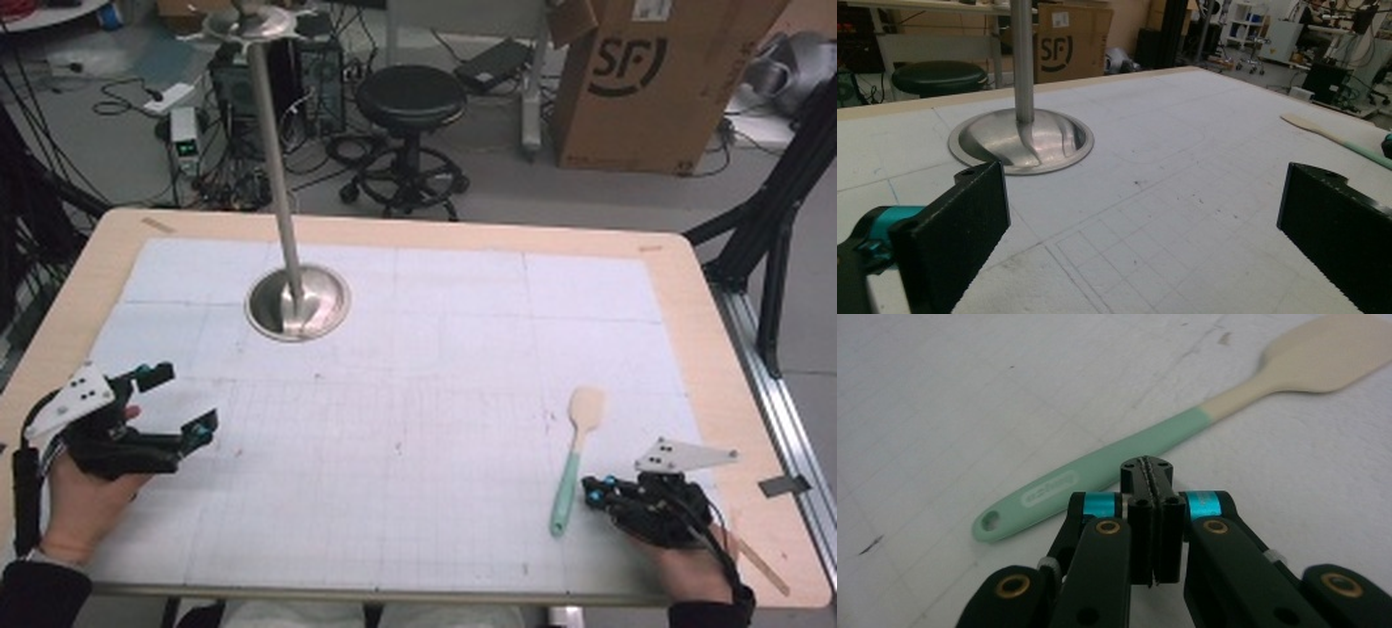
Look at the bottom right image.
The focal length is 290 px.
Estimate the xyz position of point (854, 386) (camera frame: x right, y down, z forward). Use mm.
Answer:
(-162, -53, 177)

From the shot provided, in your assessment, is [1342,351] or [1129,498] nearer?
[1129,498]

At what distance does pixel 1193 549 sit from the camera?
67 millimetres

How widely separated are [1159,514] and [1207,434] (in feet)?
0.202

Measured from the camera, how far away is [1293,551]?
95mm

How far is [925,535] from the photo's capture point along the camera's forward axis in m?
0.118

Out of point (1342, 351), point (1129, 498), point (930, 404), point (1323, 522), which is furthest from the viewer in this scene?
point (930, 404)

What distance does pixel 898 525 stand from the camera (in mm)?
123

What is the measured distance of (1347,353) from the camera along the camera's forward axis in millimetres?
132

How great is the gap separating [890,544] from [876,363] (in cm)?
13.7

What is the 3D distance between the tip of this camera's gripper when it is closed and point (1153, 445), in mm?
20

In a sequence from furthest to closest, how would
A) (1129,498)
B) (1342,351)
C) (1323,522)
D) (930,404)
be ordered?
(930,404)
(1342,351)
(1323,522)
(1129,498)

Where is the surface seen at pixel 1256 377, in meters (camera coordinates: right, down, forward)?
(0.066, -0.043, 0.132)

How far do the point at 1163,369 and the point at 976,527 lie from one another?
0.113m

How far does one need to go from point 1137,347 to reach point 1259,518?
4.26 inches

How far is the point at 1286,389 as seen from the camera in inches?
4.98

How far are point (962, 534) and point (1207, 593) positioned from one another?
0.099 meters

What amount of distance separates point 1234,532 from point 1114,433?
0.252 ft

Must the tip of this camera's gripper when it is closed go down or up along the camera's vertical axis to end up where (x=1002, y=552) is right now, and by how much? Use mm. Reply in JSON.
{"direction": "down", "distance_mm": 25}

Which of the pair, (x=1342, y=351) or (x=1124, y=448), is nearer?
(x=1124, y=448)

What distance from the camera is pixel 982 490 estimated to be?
0.125m

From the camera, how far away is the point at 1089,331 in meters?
0.169

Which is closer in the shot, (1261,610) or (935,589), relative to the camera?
(1261,610)

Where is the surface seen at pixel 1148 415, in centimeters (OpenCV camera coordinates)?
(1.6, -2.6, 13.2)

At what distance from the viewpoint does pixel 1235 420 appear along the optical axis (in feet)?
0.404

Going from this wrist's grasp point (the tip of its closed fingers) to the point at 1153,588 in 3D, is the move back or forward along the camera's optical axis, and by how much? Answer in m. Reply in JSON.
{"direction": "back", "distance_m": 0.023}

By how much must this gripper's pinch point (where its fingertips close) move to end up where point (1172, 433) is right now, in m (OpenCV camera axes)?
(0.016, -0.022, 0.009)
